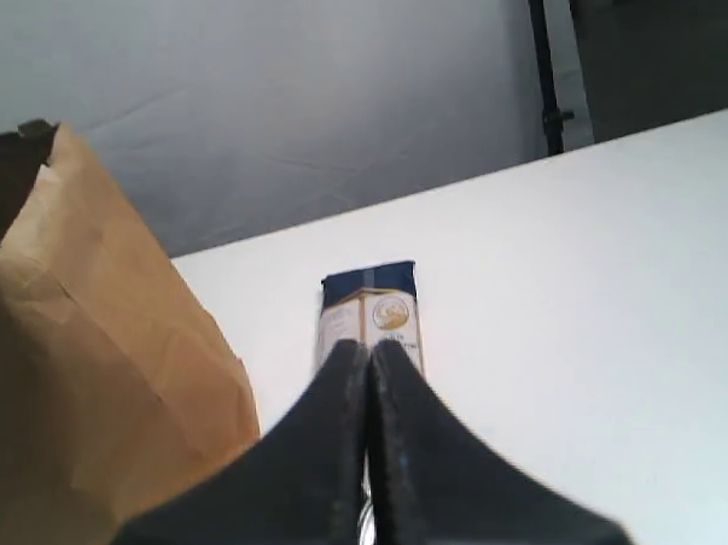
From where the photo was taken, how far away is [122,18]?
875mm

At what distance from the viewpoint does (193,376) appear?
40.2 cm

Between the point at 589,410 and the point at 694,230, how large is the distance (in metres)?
0.230

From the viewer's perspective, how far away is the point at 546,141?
1000mm

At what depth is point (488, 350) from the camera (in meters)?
0.508

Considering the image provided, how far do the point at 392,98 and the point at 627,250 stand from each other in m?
0.508

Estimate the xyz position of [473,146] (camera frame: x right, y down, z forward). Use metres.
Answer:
(0.186, -0.214, 1.003)

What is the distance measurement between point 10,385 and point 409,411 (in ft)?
0.799

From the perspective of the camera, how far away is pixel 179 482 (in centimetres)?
38.3

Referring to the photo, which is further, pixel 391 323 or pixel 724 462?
pixel 391 323

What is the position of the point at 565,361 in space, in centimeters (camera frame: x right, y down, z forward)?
(15.9, 7.0, 47.5)

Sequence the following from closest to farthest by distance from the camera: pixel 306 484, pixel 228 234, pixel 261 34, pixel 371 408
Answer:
1. pixel 306 484
2. pixel 371 408
3. pixel 261 34
4. pixel 228 234

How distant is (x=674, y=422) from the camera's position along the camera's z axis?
0.409m

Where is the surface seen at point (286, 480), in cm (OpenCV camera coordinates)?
(-0.9, 2.3, 6.7)

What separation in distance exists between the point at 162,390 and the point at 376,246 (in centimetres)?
37.3

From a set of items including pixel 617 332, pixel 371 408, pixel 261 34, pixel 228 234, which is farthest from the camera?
pixel 228 234

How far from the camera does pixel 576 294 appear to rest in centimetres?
53.1

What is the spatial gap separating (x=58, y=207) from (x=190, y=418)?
0.150m

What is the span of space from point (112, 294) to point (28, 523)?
12.8cm

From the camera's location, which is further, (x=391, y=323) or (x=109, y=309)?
(x=391, y=323)

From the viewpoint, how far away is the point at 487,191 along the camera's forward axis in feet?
2.341

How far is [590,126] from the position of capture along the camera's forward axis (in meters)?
0.965

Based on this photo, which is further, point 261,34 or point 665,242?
point 261,34
